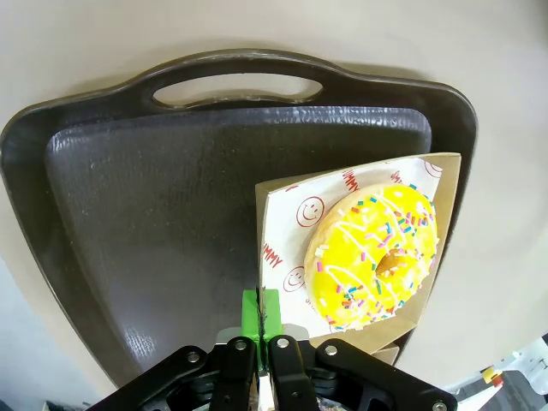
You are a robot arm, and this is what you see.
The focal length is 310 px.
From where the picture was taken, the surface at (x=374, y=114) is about 0.174 m away.
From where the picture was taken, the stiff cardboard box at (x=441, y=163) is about 0.170 m away.
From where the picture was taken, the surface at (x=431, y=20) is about 0.150 m away.
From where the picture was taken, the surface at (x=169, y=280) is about 0.213 m away.
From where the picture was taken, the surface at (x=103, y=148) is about 0.158 m away.
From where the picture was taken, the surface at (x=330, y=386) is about 0.091 m away.
